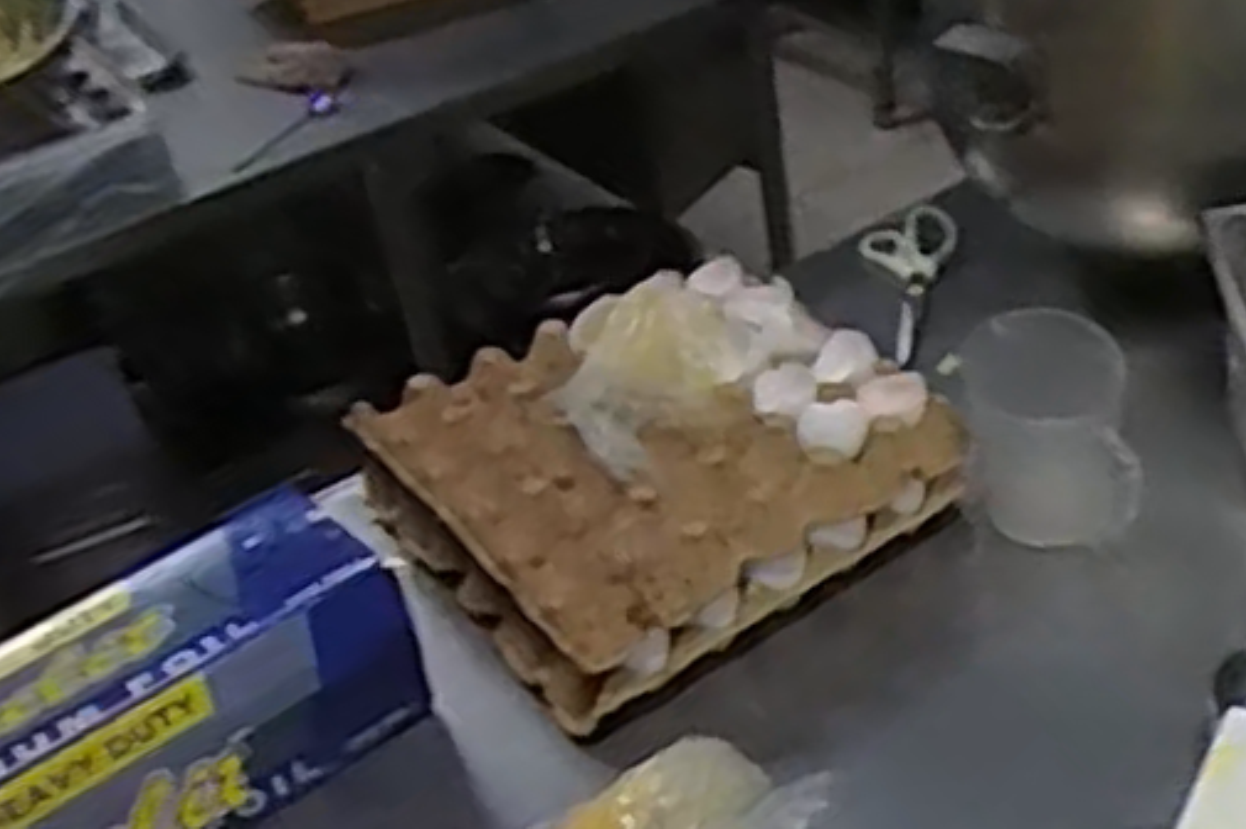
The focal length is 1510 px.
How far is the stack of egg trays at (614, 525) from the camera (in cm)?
95.7
